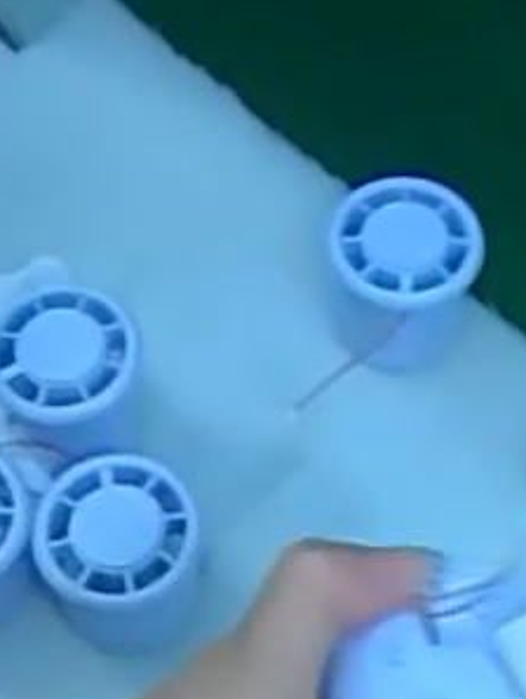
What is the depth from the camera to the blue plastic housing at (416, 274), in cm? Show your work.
Edge pixels: (405, 176), (405, 371)
Physical size parallel to the image plane: about 7.4 cm
Size in pixels = 371 - 176 = 195 px
Focal length: about 1530 px
Distance from the camera = focal length * physical size / size in pixels = 1530 * 7.4 / 195 = 58.1 cm
